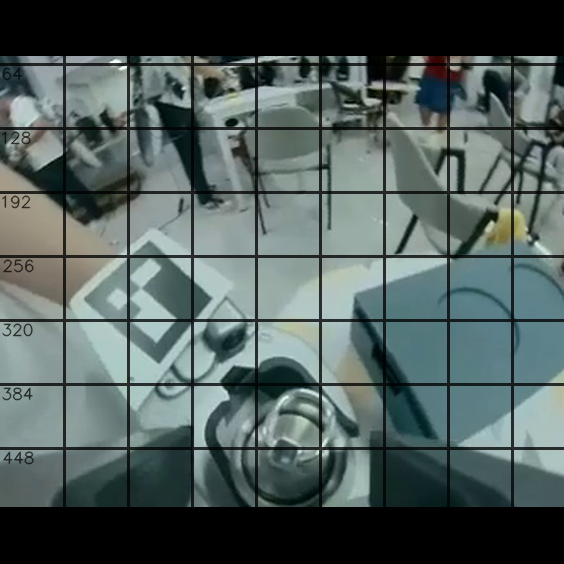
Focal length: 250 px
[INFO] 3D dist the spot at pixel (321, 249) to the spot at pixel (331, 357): 130.6 centimetres
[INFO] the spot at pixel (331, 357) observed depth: 27.0 centimetres
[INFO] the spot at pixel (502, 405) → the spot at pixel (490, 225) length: 66.8 centimetres
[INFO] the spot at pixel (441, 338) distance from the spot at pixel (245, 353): 15.9 centimetres
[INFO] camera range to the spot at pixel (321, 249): 153.2 centimetres
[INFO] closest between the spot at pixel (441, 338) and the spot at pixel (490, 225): The spot at pixel (441, 338)
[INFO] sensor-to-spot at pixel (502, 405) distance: 13.6 centimetres
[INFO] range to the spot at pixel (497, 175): 203.9 centimetres
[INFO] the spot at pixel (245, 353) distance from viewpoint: 16.6 centimetres
